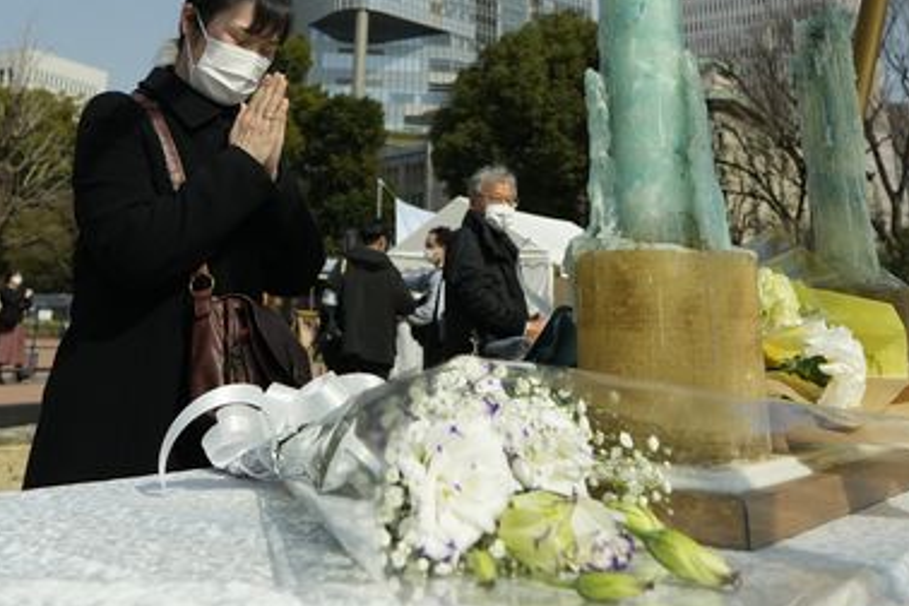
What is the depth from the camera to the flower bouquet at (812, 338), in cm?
158.3
